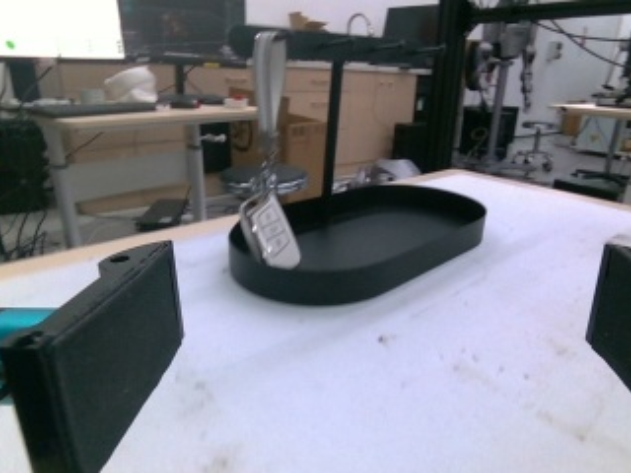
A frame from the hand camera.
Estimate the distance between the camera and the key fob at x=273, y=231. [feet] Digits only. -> 1.1
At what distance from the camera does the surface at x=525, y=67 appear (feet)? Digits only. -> 11.7
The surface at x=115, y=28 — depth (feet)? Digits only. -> 5.1
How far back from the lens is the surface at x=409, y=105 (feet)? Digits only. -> 12.4
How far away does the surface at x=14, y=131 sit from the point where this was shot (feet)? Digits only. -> 7.6
